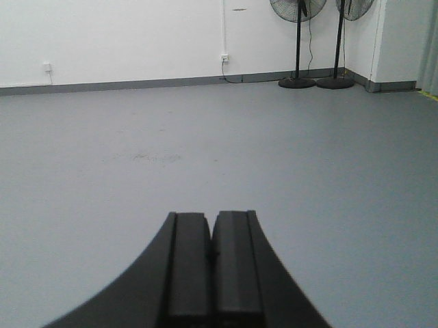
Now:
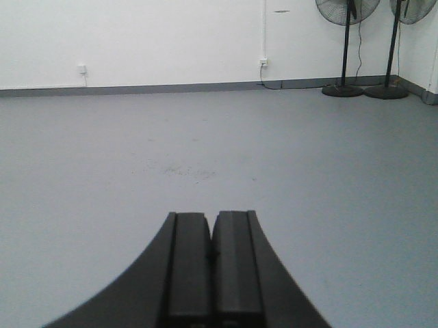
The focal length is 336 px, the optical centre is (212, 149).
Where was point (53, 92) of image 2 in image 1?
[18, 91]
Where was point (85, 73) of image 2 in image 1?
[51, 71]
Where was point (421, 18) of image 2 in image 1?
[363, 14]
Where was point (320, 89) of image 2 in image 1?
[277, 82]
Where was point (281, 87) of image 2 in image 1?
[242, 80]
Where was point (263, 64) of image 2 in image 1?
[224, 59]
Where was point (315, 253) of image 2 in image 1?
[267, 215]
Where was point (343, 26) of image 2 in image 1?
[295, 23]
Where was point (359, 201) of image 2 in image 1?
[306, 173]
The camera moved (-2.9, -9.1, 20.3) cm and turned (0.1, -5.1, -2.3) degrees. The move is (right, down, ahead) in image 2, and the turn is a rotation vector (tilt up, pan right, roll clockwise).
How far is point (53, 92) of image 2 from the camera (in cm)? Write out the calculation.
In image 1: (18, 91)
Lens distortion: small
With the camera's turn undone = (18, 91) rotated by (-0.1, 5.1, 2.3) degrees = (58, 87)
Parallax in x = 58 - 53 = 5 px, too small to triangulate
Depth by eye ≈ 402.9 cm
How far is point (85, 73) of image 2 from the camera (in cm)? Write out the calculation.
In image 1: (51, 71)
Lens distortion: small
With the camera's turn undone = (51, 71) rotated by (-0.1, 5.1, 2.3) degrees = (89, 69)
Parallax in x = 89 - 85 = 4 px, too small to triangulate
Depth by eye ≈ 389.5 cm
